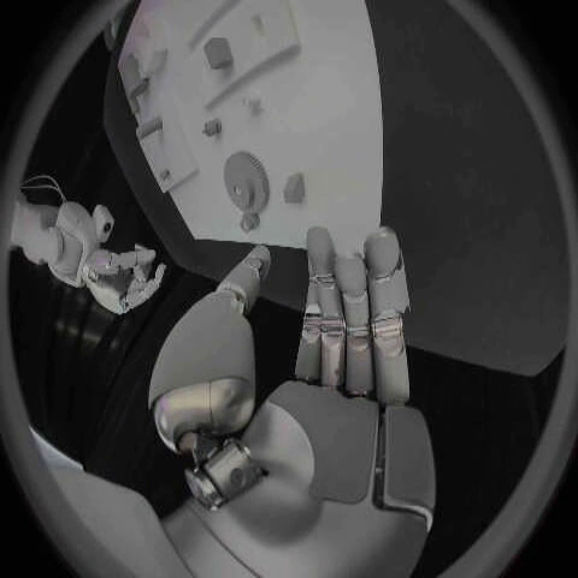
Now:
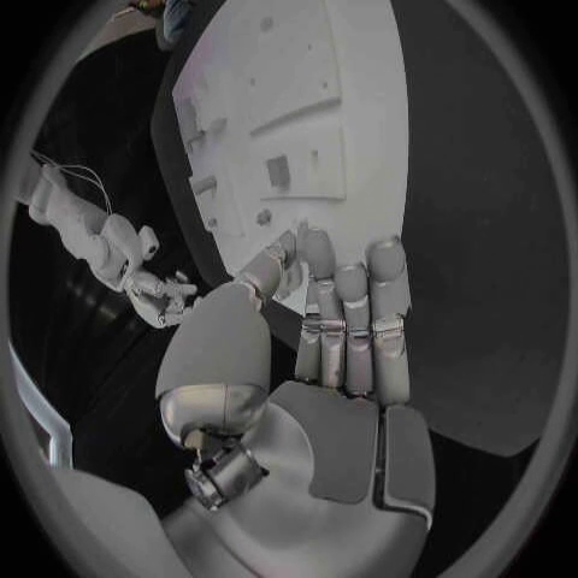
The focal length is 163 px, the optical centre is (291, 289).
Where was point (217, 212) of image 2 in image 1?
[169, 160]
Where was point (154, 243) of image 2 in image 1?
[108, 220]
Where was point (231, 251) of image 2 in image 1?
[191, 203]
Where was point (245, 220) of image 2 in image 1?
[197, 152]
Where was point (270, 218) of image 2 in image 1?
[221, 129]
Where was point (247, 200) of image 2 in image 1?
[195, 124]
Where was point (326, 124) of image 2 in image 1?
out of view
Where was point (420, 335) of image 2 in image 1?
[430, 217]
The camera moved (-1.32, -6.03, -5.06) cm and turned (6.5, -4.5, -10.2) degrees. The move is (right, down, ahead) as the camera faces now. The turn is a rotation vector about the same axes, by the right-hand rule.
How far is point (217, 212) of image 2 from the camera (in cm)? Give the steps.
Match in image 1: (169, 160)
Lens distortion: too large to triangulate
Depth ≈ 27.0 cm
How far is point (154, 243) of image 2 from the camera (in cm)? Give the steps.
Match in image 1: (108, 220)
Lens distortion: too large to triangulate
Depth ≈ 26.3 cm
